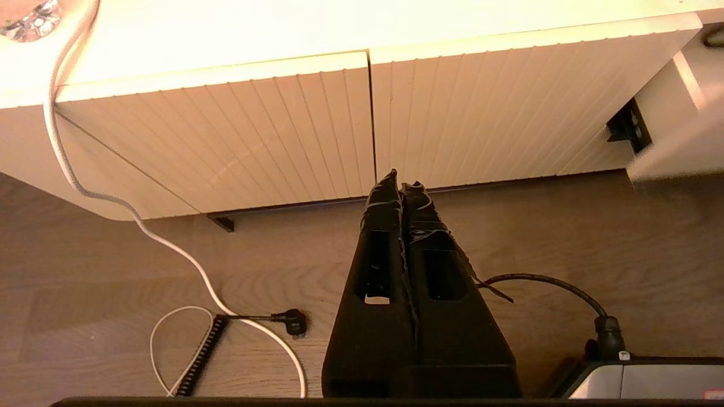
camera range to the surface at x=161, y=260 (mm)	905
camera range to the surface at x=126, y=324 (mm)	843
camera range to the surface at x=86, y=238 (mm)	934
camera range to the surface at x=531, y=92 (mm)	419
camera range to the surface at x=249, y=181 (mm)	572
